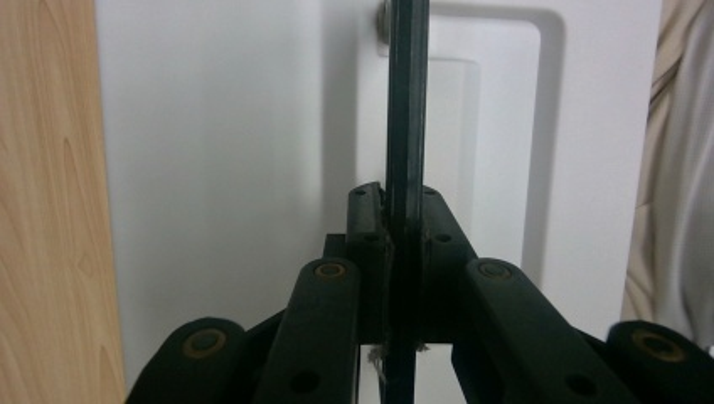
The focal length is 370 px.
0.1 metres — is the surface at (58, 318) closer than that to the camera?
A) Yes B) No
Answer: B)
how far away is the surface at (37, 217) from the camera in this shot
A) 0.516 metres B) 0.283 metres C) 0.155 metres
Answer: B)
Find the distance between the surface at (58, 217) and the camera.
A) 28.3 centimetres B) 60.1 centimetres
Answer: A)
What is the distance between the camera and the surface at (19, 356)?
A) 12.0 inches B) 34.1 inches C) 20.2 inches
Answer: A)
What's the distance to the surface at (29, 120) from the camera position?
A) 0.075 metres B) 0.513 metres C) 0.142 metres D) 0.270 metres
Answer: D)
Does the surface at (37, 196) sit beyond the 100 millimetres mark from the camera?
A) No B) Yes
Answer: B)
